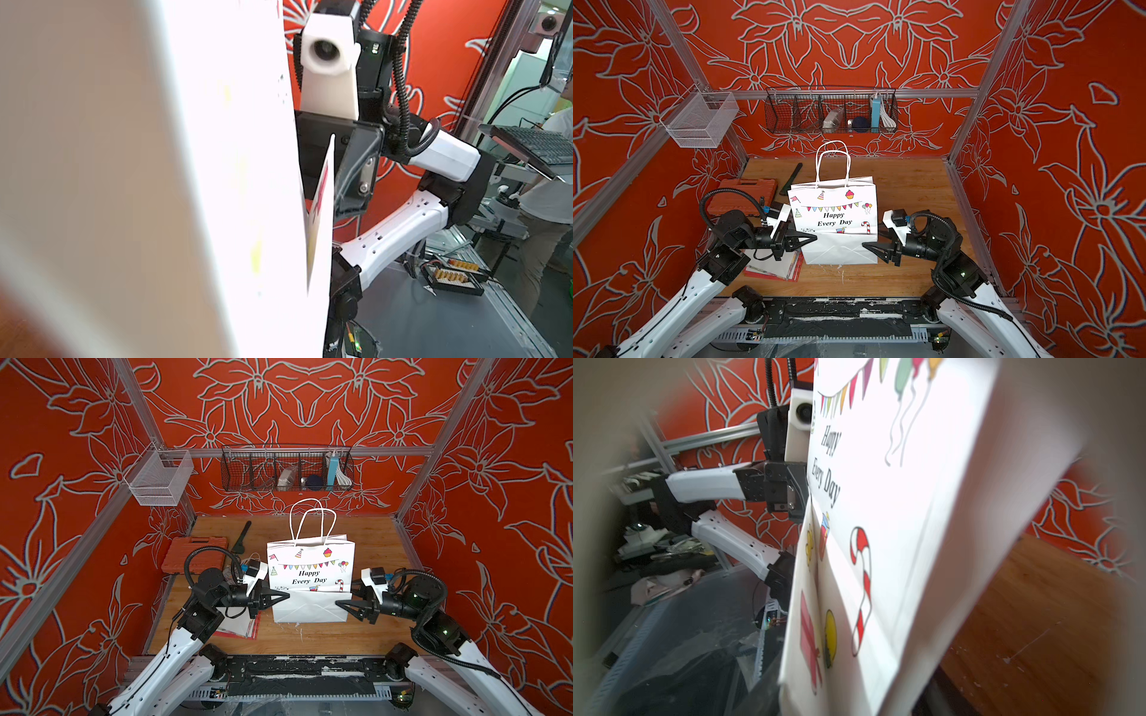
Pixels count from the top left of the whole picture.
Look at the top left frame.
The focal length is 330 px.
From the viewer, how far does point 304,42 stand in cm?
25.0

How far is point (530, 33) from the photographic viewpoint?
0.629 metres

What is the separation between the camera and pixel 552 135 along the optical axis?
2.351 feet

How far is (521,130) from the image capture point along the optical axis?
66.6 centimetres

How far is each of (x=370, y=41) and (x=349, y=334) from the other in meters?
0.476

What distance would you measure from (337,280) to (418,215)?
16.4 cm

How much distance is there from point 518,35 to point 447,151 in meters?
0.373

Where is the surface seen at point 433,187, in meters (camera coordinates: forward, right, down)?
(0.526, 0.243, 0.015)

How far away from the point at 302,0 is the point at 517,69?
459mm

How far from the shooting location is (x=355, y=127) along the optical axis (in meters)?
0.265

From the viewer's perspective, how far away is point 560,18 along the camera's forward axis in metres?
0.592

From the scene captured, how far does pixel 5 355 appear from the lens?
0.410 metres

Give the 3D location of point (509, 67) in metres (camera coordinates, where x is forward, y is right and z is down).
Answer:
(0.665, 0.461, -0.215)

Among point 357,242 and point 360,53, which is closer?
point 360,53

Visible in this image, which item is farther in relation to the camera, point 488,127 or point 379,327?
point 488,127

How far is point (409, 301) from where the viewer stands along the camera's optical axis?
700 mm

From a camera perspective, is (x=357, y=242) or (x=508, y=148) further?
(x=508, y=148)

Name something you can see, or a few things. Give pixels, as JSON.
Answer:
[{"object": "bag", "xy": [208, 167]}]
